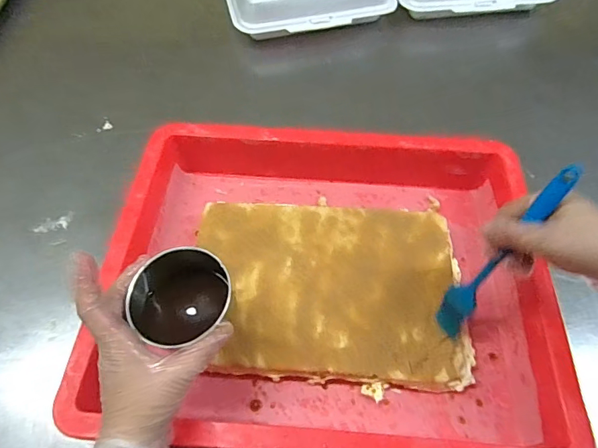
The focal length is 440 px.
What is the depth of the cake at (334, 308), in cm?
48.8
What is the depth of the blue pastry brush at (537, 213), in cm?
39.5
